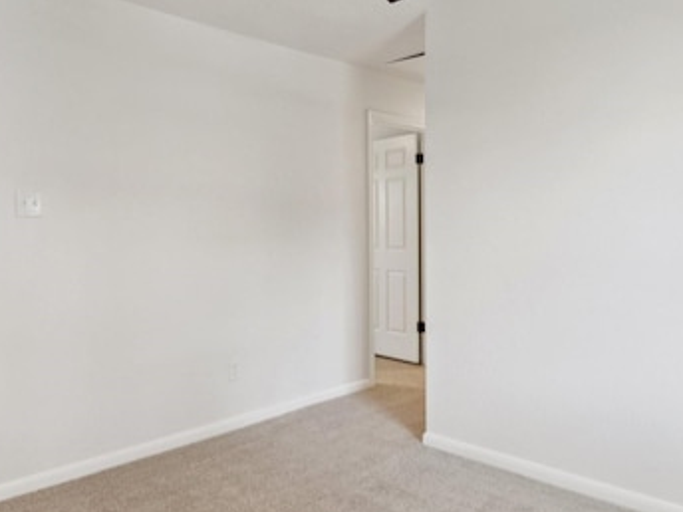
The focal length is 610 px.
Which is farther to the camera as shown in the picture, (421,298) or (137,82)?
(421,298)

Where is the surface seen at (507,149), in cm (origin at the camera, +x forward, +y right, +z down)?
(296, 78, -51)

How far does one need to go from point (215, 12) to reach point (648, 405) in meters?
2.69

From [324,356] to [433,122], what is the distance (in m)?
1.73

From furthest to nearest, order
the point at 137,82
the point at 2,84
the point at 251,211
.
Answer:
the point at 251,211 → the point at 137,82 → the point at 2,84

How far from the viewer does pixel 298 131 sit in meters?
3.83

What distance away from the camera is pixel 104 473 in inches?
115

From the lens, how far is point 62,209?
274 centimetres

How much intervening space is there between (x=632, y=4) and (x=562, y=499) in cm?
208

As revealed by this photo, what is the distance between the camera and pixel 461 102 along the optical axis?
309 centimetres

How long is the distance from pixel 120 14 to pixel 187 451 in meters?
2.24

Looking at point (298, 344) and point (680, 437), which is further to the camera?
point (298, 344)

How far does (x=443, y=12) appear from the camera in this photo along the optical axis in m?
3.11

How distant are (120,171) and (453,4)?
74.0 inches

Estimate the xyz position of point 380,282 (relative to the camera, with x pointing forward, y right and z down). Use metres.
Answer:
(5.45, 0.32, 0.22)

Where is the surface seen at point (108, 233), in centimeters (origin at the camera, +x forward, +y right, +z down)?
(292, -114, -11)

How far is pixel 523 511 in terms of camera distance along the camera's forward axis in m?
2.68

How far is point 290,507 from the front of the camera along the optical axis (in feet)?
8.68

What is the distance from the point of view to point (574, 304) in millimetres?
2802

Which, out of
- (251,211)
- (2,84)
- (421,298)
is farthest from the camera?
(421,298)

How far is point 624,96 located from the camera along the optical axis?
2.59 m

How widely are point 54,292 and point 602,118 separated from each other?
2.53 metres
